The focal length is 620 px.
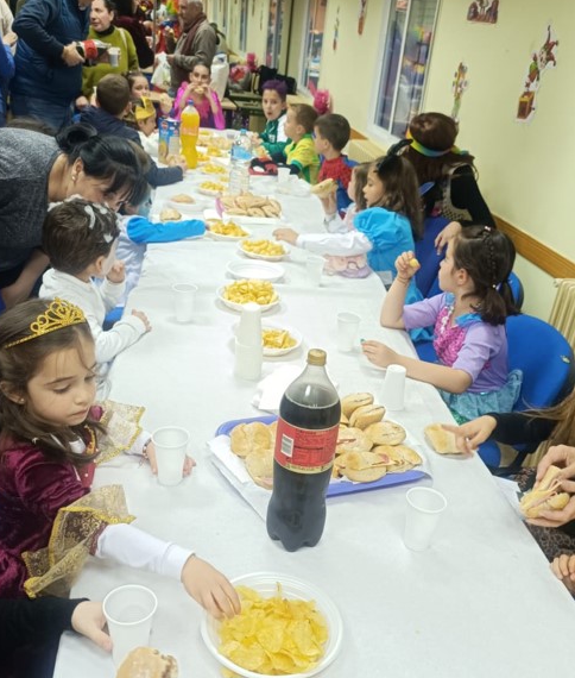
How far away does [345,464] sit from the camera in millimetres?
1403

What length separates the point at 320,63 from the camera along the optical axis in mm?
8427

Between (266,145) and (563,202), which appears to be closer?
(563,202)

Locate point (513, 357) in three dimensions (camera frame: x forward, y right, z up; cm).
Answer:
(217, 81, -6)

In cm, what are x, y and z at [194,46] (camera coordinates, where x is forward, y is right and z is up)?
(632, -98, 306)

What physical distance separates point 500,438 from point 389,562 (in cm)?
79

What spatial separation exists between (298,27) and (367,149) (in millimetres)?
4256

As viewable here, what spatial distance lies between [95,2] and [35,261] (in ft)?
11.7

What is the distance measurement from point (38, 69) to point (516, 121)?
3216mm

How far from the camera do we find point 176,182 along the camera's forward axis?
3.78m

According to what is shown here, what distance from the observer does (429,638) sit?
1.06 m

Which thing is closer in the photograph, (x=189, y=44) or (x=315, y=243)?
(x=315, y=243)

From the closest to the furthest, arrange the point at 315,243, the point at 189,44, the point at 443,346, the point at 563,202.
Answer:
the point at 443,346 < the point at 315,243 < the point at 563,202 < the point at 189,44

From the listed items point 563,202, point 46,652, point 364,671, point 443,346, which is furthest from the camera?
point 563,202

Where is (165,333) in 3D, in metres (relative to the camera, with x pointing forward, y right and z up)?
(1.98, -0.38, 0.02)

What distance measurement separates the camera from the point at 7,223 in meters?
2.17

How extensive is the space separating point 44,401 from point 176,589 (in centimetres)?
48

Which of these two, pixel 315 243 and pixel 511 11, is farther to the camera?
pixel 511 11

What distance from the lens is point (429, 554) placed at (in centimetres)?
123

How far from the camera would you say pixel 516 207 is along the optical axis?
12.6 feet

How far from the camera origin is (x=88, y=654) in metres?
1.00

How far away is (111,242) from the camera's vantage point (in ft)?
6.75

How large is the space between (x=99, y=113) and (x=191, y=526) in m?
3.32
